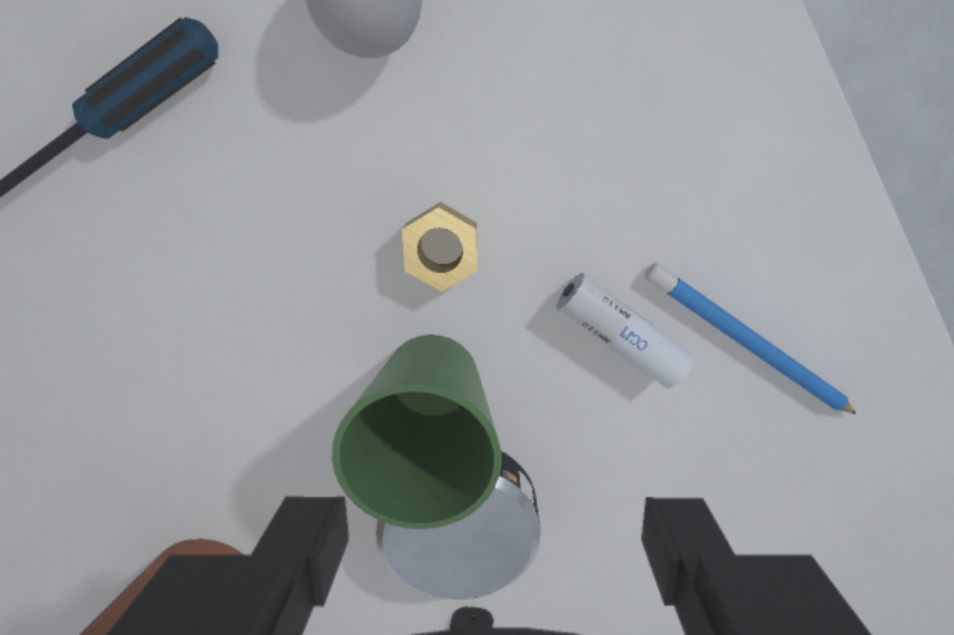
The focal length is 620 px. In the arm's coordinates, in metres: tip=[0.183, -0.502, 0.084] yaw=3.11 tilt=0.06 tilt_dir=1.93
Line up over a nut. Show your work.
Nut: at (434, 269)
Going straight down, the gripper lands at: (489, 300)
Gap right in the picture ≈ -0.026 m
Gap up in the picture ≈ 0.019 m
Picture right, in the arm's axes = (cos(yaw), sin(yaw)) = (cos(3.11), sin(3.11)) = (-1.000, 0.032)
Picture up, in the arm's axes = (-sin(yaw), cos(yaw)) = (-0.032, -1.000)
Move = gap right · picture right + gap up · picture up = -0.026 · (-1.000, 0.032) + 0.019 · (-0.032, -1.000) = (0.025, -0.020) m
New position = tip + move = (0.183, -0.502) + (0.025, -0.020) = (0.208, -0.522) m
Length of the move = √(0.025² + (-0.020)²) = 0.032 m
Lined up before the move (within 0.02 m)? 0.032 ≥ 0.02, so no
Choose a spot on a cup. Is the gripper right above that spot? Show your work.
Cup: at (419, 439)
Going straight down, the gripper lands at: (489, 300)
Gap right in the picture ≈ -0.035 m
Gap up in the picture ≈ -0.062 m
Picture right, in the arm's axes = (cos(yaw), sin(yaw)) = (cos(3.11), sin(3.11)) = (-1.000, 0.032)
Picture up, in the arm's axes = (-sin(yaw), cos(yaw)) = (-0.032, -1.000)
Move = gap right · picture right + gap up · picture up = -0.035 · (-1.000, 0.032) + (-0.062) · (-0.032, -1.000) = (0.037, 0.061) m
New position = tip + move = (0.183, -0.502) + (0.037, 0.061) = (0.220, -0.441) m
Length of the move = √(0.037² + 0.061²) = 0.071 m
Lined up (within 0.02 m)? 0.071 ≥ 0.02, so no
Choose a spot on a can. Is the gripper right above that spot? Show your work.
Can: at (470, 543)
Going straight down, the gripper lands at: (489, 300)
Gap right in the picture ≈ -0.011 m
Gap up in the picture ≈ -0.118 m
Picture right, in the arm's axes = (cos(yaw), sin(yaw)) = (cos(3.11), sin(3.11)) = (-1.000, 0.032)
Picture up, in the arm's axes = (-sin(yaw), cos(yaw)) = (-0.032, -1.000)
Move = gap right · picture right + gap up · picture up = -0.011 · (-1.000, 0.032) + (-0.118) · (-0.032, -1.000) = (0.015, 0.118) m
New position = tip + move = (0.183, -0.502) + (0.015, 0.118) = (0.198, -0.384) m
Length of the move = √(0.015² + 0.118²) = 0.119 m
Lined up (within 0.02 m)? 0.119 ≥ 0.02, so no
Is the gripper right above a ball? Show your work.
Ball: at (364, 6)
Going straight down, the gripper lands at: (489, 300)
Gap right in the picture ≈ -0.044 m
Gap up in the picture ≈ 0.118 m
Picture right, in the arm's axes = (cos(yaw), sin(yaw)) = (cos(3.11), sin(3.11)) = (-1.000, 0.032)
Picture up, in the arm's axes = (-sin(yaw), cos(yaw)) = (-0.032, -1.000)
Move = gap right · picture right + gap up · picture up = -0.044 · (-1.000, 0.032) + 0.118 · (-0.032, -1.000) = (0.040, -0.119) m
New position = tip + move = (0.183, -0.502) + (0.040, -0.119) = (0.223, -0.621) m
Length of the move = √(0.040² + (-0.119)²) = 0.126 m
Lined up (within 0.02 m)? 0.126 ≥ 0.02, so no
